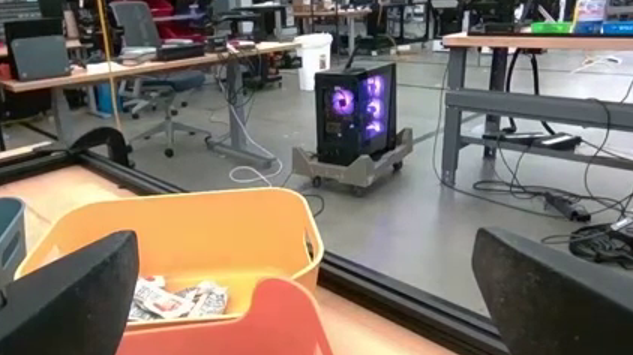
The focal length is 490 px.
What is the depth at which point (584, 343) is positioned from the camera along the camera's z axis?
8.1 cm

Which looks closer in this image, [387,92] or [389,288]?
[389,288]

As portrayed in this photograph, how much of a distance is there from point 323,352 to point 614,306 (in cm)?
20.5

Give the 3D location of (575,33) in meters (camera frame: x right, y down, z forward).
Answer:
(0.766, -0.433, 1.540)

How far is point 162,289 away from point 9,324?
14.37 inches

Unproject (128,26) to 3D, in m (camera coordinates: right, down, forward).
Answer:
(-1.003, -0.806, 2.451)

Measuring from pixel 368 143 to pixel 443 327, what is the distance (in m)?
2.027

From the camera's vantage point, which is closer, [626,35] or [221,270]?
[221,270]

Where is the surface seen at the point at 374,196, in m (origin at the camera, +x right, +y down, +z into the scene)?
(0.259, 0.090, 2.324)

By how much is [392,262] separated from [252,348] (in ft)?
4.949

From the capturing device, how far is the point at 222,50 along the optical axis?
260.4 cm

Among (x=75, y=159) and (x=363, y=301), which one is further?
(x=75, y=159)

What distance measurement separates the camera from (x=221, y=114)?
3.770 meters

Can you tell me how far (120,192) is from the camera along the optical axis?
64.4cm

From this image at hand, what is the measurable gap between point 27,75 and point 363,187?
1.542 meters

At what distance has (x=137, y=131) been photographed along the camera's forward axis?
3402mm

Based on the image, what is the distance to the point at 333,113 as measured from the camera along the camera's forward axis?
231.4 centimetres

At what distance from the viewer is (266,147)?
3.038m

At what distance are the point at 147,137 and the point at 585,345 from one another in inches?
135.16

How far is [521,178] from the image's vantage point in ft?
7.990

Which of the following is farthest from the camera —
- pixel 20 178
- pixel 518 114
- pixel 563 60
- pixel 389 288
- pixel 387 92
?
pixel 563 60

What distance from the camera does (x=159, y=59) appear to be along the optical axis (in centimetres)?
234.8

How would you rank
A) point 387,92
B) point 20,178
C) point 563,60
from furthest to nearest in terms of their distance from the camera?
point 563,60 → point 387,92 → point 20,178
